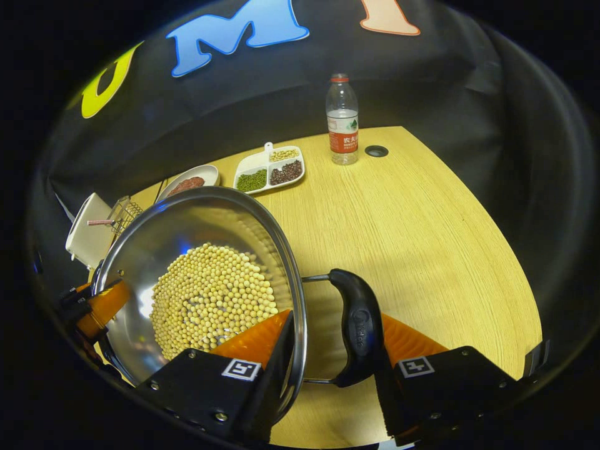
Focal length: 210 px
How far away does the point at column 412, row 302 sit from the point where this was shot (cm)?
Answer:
19.6
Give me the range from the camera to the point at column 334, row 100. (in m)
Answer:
0.289
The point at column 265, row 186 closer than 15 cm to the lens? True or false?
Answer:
false
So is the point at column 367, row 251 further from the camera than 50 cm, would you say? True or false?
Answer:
false
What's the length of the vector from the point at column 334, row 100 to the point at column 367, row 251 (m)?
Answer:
0.297
